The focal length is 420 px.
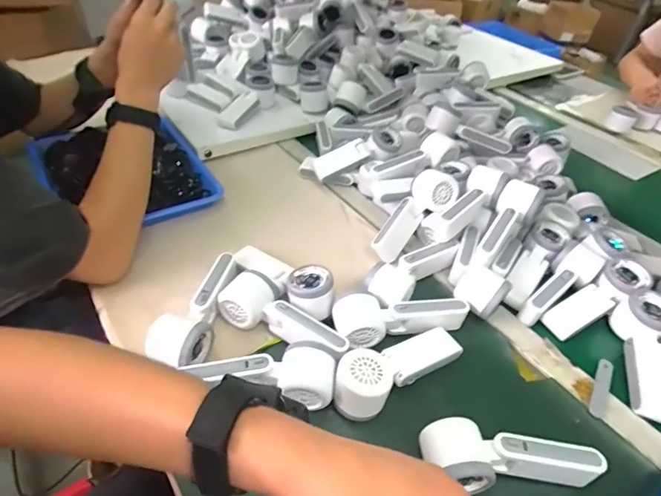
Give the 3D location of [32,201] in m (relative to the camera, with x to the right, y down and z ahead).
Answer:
(-0.331, -0.052, 0.471)

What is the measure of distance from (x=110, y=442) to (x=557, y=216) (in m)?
0.696

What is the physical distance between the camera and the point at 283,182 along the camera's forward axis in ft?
3.190

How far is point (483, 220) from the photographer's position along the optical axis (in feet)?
2.164

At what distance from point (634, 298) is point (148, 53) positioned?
73.4cm

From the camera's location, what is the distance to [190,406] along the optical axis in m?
0.242

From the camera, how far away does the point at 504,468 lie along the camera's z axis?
409mm

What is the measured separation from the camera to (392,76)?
112.0 cm

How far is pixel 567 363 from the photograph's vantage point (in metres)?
0.519

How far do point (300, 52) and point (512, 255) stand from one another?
29.25 inches

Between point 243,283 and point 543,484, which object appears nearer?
point 543,484

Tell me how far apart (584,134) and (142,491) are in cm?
116.5

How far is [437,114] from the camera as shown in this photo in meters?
0.835

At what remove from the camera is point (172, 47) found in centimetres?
61.4

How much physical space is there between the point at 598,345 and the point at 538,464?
267mm

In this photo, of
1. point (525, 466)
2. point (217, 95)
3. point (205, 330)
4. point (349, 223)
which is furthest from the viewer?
point (217, 95)

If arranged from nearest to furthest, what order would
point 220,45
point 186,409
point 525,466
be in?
point 186,409 → point 525,466 → point 220,45

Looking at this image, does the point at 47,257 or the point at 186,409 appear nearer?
the point at 186,409

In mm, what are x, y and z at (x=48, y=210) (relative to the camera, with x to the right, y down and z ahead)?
(-322, -43, 485)

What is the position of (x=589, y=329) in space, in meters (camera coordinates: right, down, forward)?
(0.365, 0.115, 0.598)

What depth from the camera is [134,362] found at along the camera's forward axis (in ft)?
0.885

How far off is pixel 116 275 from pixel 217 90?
0.610m

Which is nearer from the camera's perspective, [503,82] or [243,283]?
[243,283]
